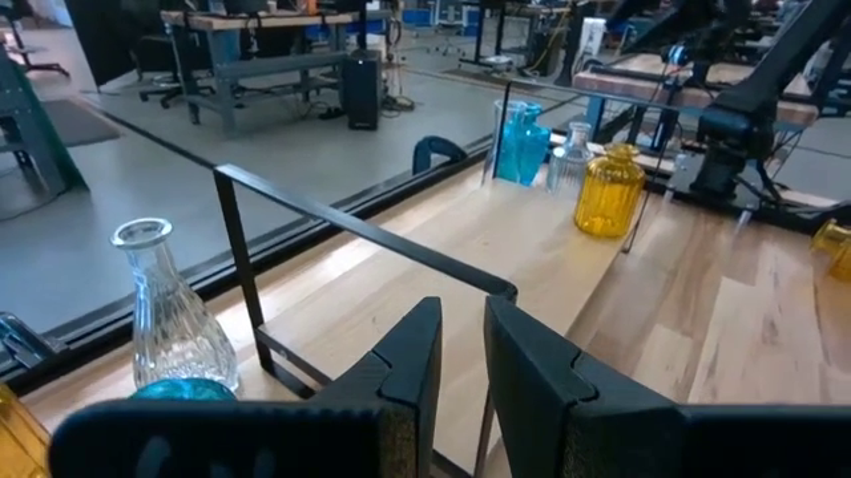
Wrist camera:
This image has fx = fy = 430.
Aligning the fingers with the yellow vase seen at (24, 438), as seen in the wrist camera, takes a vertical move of 125 millimetres down.
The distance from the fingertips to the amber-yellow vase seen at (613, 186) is 389 millimetres.
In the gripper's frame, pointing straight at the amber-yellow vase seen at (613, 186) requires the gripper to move down.
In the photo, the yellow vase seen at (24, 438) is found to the left of the gripper.
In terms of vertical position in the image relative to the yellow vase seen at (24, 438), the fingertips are further up.
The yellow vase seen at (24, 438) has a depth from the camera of 233 millimetres.
